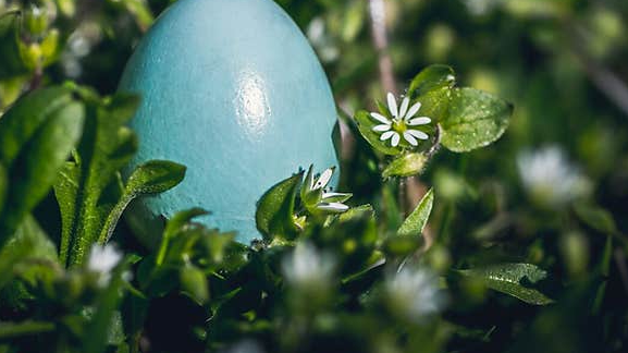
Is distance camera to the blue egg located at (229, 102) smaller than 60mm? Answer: no
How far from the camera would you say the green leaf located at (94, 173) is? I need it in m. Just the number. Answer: 0.121
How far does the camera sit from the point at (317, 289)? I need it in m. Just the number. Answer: 0.109
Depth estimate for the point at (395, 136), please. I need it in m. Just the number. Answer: 0.124
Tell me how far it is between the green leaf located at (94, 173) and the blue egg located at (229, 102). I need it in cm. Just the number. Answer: 1.4
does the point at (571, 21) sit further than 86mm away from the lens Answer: yes
